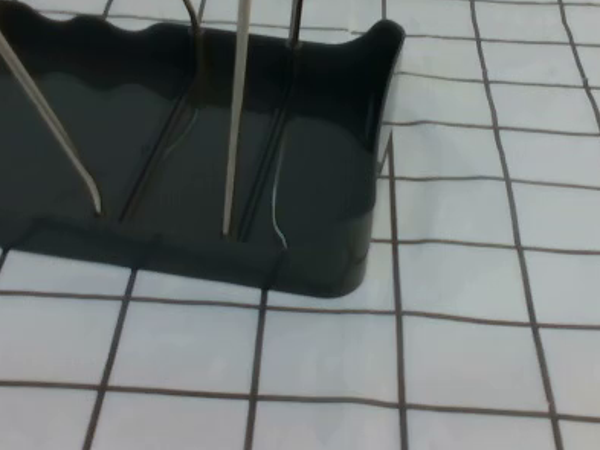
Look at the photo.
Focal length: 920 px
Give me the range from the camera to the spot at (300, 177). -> 39.5 centimeters
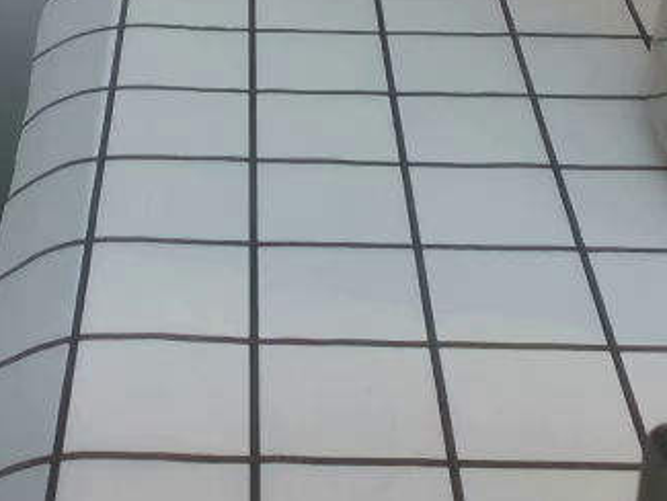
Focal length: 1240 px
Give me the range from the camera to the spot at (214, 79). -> 43.5 centimeters
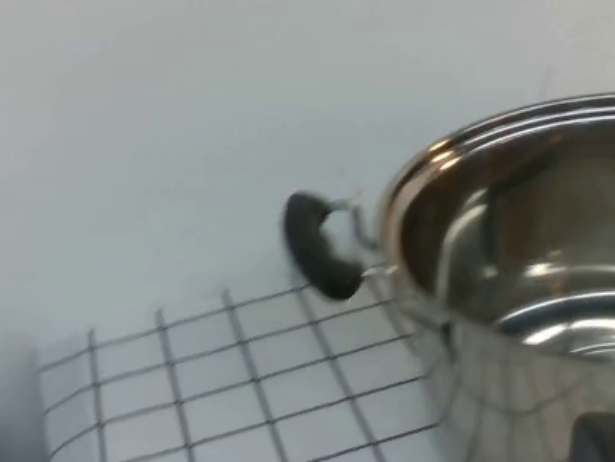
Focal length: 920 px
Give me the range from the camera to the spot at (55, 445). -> 55.2 centimeters
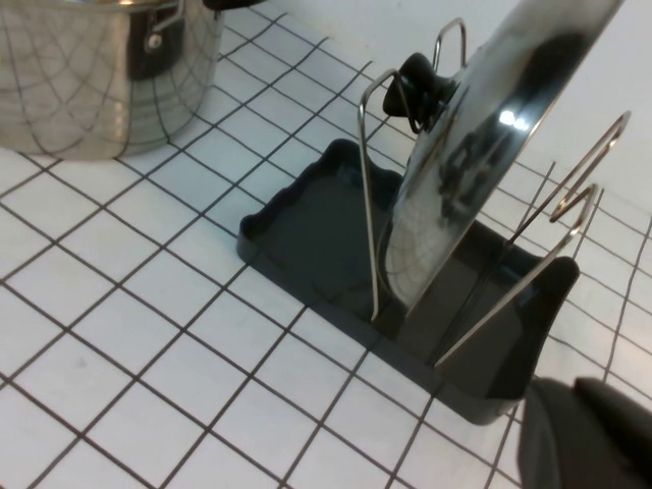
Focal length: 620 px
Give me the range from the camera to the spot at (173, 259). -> 40.0 centimeters
